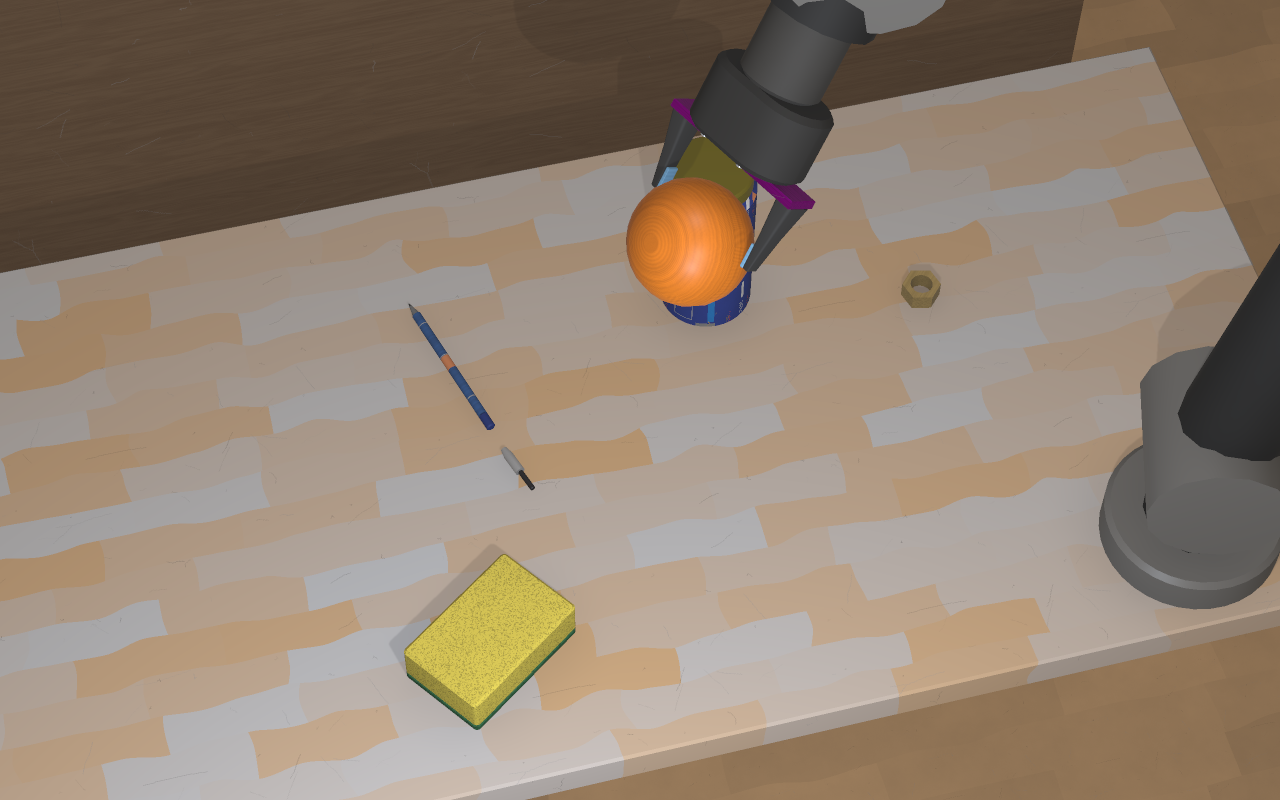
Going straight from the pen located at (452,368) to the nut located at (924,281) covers 0.4 metres.
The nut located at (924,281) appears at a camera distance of 2.1 metres.
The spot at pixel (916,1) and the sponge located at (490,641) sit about 0.6 metres from each other.
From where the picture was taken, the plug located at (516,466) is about 2.0 metres away.
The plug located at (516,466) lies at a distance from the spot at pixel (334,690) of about 0.2 metres.
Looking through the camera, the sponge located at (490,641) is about 1.9 metres away.
